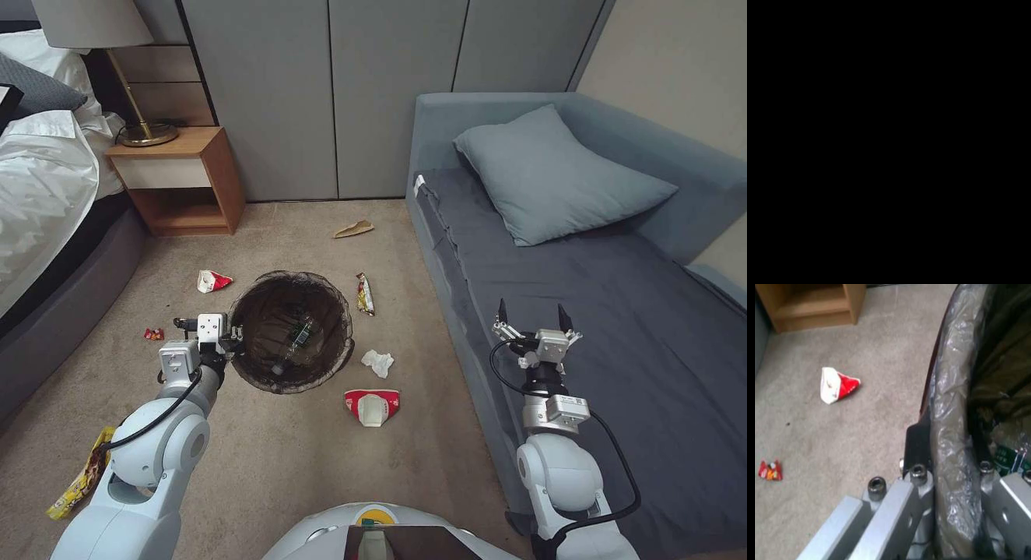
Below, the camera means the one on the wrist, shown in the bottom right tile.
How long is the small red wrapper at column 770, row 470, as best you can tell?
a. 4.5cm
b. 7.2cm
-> b. 7.2cm
